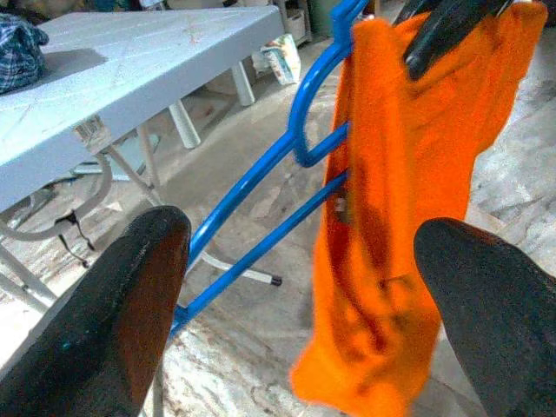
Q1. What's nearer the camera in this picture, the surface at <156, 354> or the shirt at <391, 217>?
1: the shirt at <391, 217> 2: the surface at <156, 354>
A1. 2

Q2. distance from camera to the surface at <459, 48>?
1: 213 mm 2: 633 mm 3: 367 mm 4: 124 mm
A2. 1

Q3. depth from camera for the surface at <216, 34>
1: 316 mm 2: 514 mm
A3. 2

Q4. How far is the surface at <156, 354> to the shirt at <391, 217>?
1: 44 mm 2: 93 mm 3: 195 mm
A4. 3

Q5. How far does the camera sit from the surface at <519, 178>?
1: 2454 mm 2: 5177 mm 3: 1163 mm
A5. 3

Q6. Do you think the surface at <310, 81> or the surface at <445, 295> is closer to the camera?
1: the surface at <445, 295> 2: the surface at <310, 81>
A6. 1

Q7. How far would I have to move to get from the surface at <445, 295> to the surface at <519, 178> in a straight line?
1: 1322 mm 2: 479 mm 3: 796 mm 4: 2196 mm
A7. 1

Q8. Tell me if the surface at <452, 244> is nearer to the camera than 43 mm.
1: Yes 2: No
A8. 2

